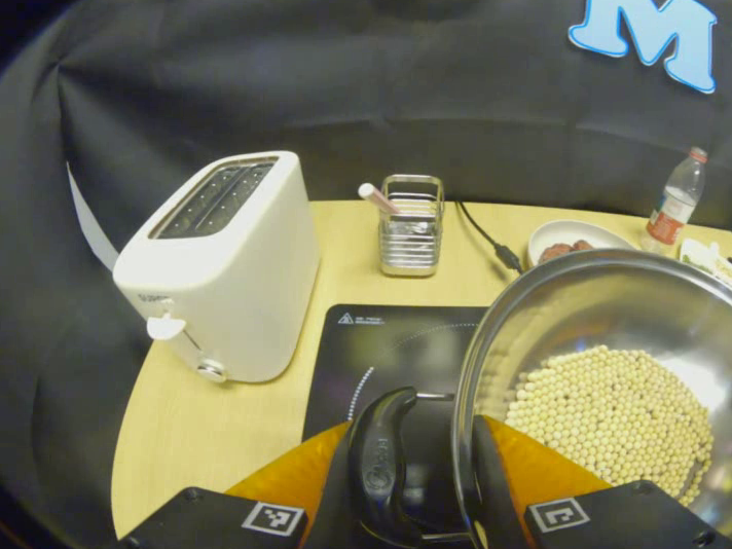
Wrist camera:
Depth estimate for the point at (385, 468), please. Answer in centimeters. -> Approximately 10.0 cm.
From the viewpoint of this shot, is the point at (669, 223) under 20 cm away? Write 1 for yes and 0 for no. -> 0
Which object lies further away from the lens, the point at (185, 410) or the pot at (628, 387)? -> The point at (185, 410).
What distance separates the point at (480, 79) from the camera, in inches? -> Approximately 15.7 in.
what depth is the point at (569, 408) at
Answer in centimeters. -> Approximately 17.5 cm.
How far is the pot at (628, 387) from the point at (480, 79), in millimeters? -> Approximately 495 mm.
